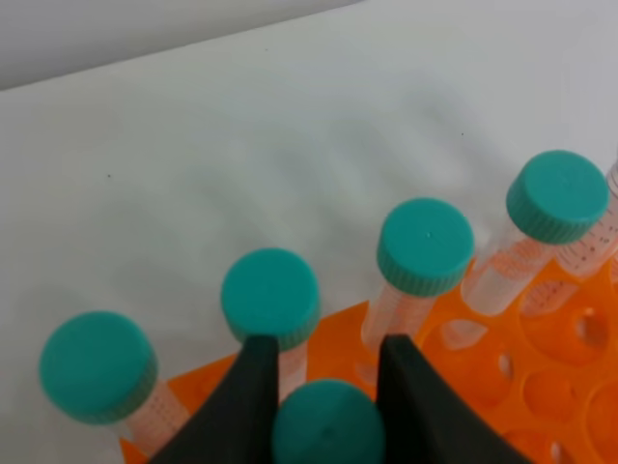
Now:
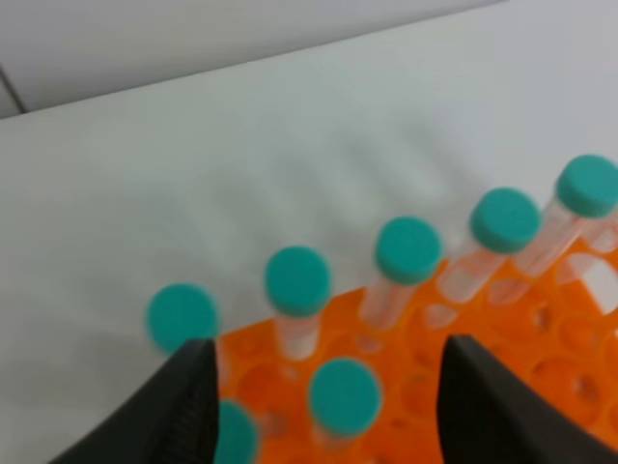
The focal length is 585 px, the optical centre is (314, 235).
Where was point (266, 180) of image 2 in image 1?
[245, 176]
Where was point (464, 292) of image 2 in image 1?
[498, 300]
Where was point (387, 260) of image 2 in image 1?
[395, 262]
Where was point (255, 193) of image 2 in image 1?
[233, 192]
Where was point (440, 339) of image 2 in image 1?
[466, 364]
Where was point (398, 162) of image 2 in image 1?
[402, 148]
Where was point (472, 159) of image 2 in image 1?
[490, 140]
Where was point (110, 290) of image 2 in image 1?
[56, 318]
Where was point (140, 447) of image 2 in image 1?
on the gripper
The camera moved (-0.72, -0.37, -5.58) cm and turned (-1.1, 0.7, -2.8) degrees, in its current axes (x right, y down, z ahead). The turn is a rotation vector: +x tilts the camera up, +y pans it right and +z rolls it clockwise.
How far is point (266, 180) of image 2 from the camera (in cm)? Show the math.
In image 1: (245, 176)
Lens distortion: small
With the camera's turn undone = (245, 176) rotated by (1.1, -0.7, 2.8) degrees = (241, 161)
Shift in x = 241 − 266 = -25 px
Pixels from centre = 241 − 314 = -73 px
Depth = (focal length × move right − pixels from centre × move ahead) / shift = (585 × (-0.72) − (-73) × (-5.58)) / (-25) = (-421.2 − 407.34) / (-25) = -828.54 / (-25) = 33.1 cm
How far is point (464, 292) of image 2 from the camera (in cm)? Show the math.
In image 1: (498, 300)
Lens distortion: small
With the camera's turn undone = (498, 300) rotated by (1.1, -0.7, 2.8) degrees = (487, 297)
Shift in x = 487 − 464 = 23 px
Pixels from centre = 487 − 314 = 173 px
Depth = (focal length × move right − pixels from centre × move ahead) / shift = (585 × (-0.72) − 173 × (-5.58)) / 23 = (-421.2 − (-965.34)) / 23 = 544.14 / 23 = 23.7 cm
